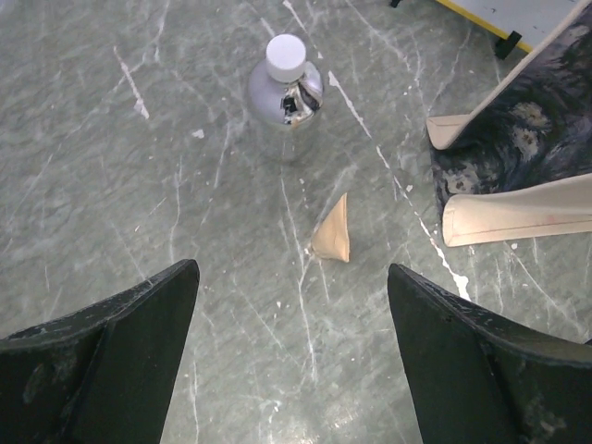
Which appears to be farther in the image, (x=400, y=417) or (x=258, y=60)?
(x=258, y=60)

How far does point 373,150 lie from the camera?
43.8cm

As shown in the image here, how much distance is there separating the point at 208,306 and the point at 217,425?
12.6cm

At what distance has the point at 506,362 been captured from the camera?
0.063 meters

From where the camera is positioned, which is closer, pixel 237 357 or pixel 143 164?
pixel 237 357

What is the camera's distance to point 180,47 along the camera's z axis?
44.9 cm

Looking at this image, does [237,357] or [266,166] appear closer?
[237,357]

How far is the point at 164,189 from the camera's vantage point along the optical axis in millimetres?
421

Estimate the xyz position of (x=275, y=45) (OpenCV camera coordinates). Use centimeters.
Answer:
(-1.5, -13.4, 27.1)

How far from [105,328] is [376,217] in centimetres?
37.1

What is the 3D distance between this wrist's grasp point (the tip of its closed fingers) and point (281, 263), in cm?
26.6

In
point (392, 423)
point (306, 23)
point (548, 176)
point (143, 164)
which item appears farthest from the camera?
point (306, 23)

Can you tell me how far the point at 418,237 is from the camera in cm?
42.4

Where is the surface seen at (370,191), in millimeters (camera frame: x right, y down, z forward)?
(89, -38, 430)

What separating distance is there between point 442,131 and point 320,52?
0.596ft

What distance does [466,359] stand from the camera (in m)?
0.078

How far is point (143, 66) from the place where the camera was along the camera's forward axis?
44.3 centimetres

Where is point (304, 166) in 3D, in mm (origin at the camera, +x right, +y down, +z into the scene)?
(12, -69, 433)

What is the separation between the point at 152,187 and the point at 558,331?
499 millimetres

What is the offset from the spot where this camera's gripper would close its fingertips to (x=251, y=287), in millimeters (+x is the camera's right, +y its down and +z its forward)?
(-51, 52, 259)

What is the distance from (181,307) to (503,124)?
349 mm

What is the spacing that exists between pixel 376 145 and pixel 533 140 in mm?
164

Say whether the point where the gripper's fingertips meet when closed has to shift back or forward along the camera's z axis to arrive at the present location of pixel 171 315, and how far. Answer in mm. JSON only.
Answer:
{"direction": "back", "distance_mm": 27}

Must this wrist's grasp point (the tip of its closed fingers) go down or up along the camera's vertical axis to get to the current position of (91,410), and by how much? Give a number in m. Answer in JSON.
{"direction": "down", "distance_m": 0.021}

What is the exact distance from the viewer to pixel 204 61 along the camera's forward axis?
447 mm

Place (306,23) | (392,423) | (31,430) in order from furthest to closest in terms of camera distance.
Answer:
(306,23)
(392,423)
(31,430)

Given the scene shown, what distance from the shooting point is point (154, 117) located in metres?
0.434
